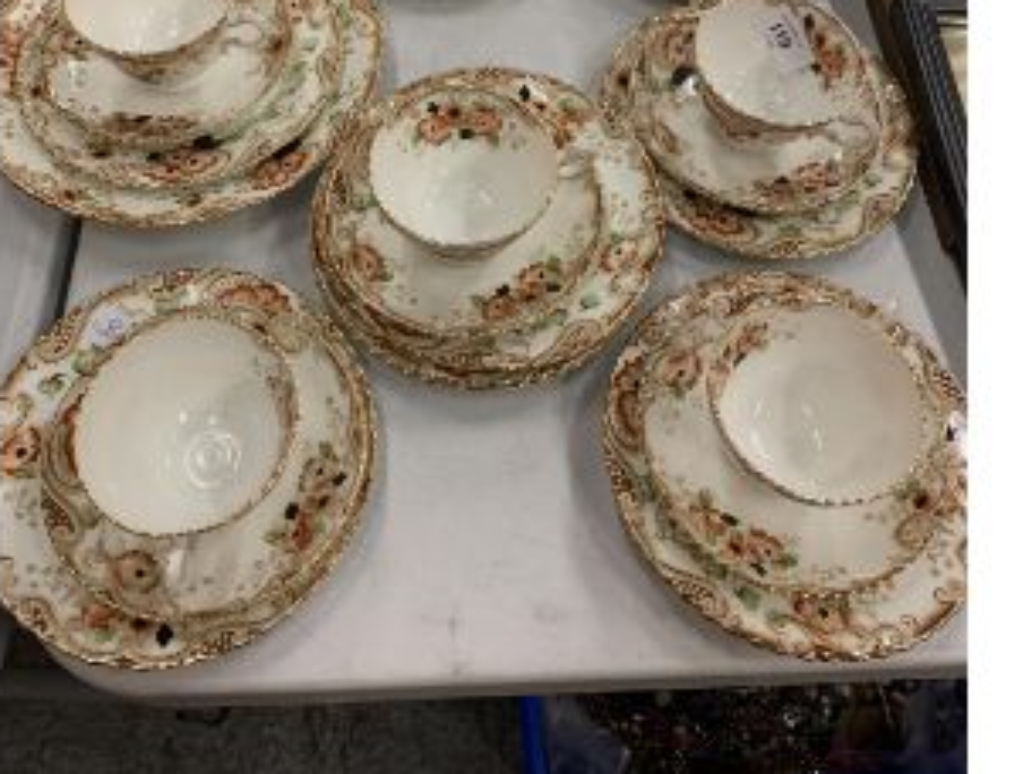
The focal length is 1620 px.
In reality, the stack of saucer at (178,470) is 8 inches wide.
The range from the camera to the stack of saucer at (178,470) is 29 inches.
The width of the teacup at (823,405) is 4 inches.
The segment joining the stack of saucer at (178,470) and the teacup at (823,405) has a length of 12 inches.
The distance between the lens and the teacup at (823,405) is 31 inches.
